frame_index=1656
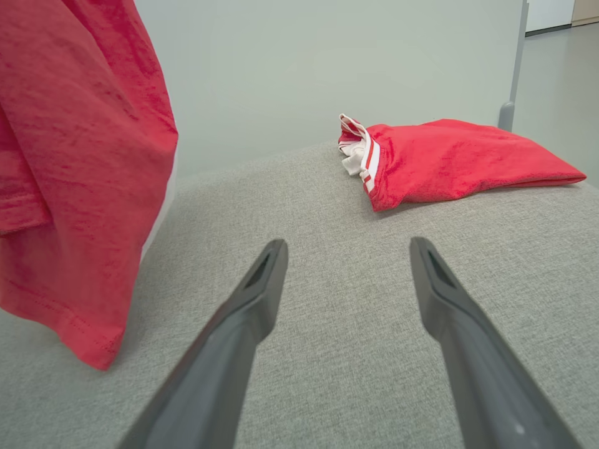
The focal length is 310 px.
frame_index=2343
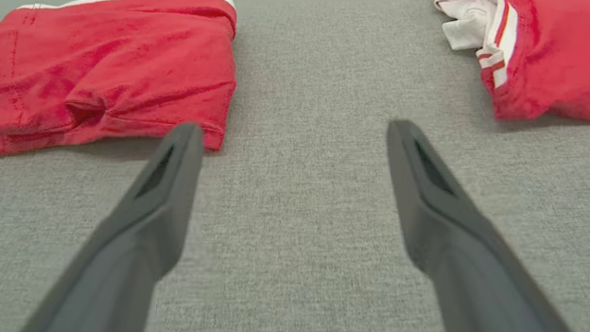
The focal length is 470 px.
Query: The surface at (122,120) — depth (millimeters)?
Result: 239 millimeters
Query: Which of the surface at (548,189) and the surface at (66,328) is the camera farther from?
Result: the surface at (548,189)
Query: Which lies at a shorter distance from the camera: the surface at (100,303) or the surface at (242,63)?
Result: the surface at (100,303)
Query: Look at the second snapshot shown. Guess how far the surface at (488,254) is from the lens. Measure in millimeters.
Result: 76 millimeters
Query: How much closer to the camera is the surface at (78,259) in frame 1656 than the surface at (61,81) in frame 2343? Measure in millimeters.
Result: 61 millimeters
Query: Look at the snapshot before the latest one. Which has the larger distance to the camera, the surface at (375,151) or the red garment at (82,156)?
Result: the surface at (375,151)
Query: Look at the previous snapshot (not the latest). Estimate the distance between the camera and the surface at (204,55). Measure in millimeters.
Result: 641 millimeters
